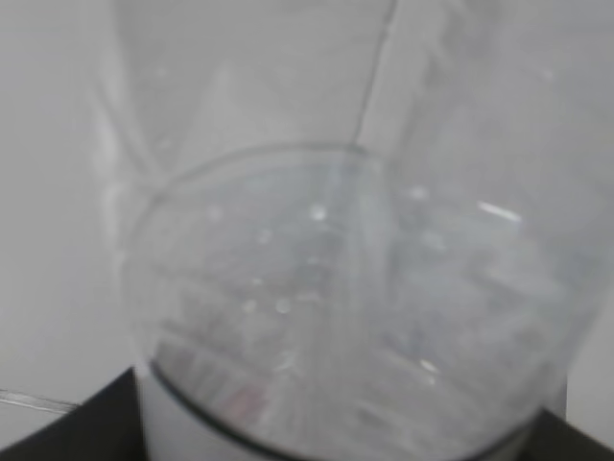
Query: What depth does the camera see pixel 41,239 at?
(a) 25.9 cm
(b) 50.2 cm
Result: a
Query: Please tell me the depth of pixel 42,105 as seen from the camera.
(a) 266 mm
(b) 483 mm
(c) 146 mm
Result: a
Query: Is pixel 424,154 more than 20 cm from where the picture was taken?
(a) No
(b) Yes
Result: b
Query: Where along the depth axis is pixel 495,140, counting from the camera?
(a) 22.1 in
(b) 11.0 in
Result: b
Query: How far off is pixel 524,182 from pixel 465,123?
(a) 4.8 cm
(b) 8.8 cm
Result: a
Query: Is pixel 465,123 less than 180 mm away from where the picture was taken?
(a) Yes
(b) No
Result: b
